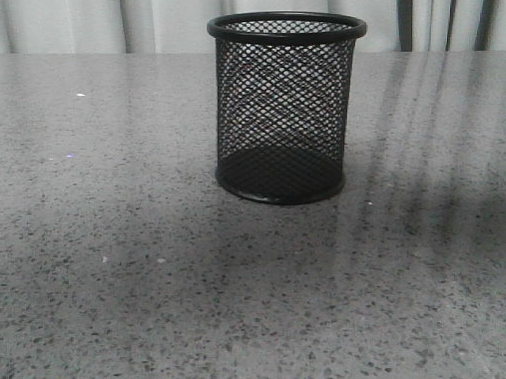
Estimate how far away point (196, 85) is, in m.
0.690
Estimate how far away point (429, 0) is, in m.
0.660
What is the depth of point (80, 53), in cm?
67.2
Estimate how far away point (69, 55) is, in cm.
70.8
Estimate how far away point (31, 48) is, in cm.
70.7
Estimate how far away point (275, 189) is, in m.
0.277
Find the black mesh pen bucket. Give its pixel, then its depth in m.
(284, 84), 0.253 m
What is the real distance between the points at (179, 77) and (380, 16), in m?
0.295
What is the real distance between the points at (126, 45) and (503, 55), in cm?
53.0
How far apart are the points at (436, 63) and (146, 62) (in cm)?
41.3
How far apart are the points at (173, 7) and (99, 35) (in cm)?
10.7
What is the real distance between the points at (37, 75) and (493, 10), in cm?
66.7
